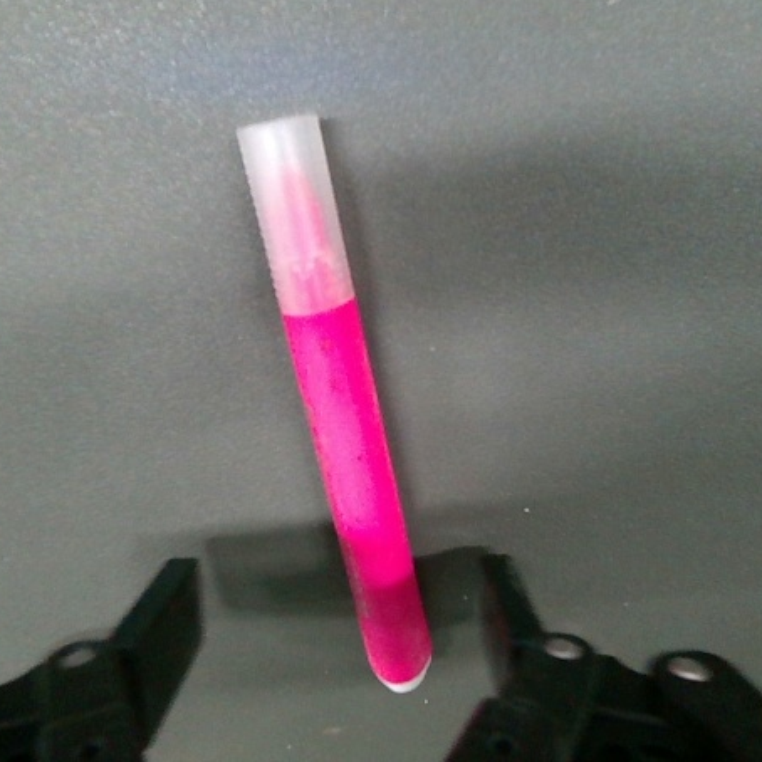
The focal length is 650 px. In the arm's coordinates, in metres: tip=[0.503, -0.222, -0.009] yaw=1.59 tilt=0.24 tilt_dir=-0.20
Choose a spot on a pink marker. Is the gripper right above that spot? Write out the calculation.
Pink marker: at (282, 150)
Going straight down, the gripper lands at: (343, 603)
Offset right in the image: about -0.006 m
Offset up in the image: about 0.111 m
Image right, in the arm's axes = (cos(yaw), sin(yaw)) = (cos(1.59), sin(1.59)) = (-0.019, 1.000)
Image up, in the arm's axes = (-sin(yaw), cos(yaw)) = (-1.000, -0.019)
Move = offset right * image right + offset up * image up = -0.006 * (-0.019, 1.000) + 0.111 * (-1.000, -0.019) = (-0.111, -0.008) m
Target = tip + move = (0.503, -0.222) + (-0.111, -0.008) = (0.392, -0.230) m
Length of the move = sqrt((-0.111)^2 + (-0.008)^2) = 0.111 m
Lined up (within 0.02 m)? 0.111 >= 0.02, so no
